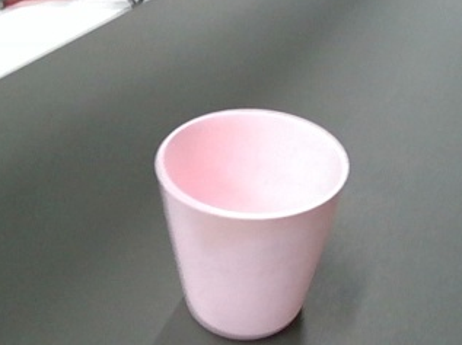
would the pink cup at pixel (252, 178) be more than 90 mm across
Nope.
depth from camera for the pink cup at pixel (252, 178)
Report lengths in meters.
0.26 m.
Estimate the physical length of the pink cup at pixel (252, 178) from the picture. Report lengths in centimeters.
10 cm.
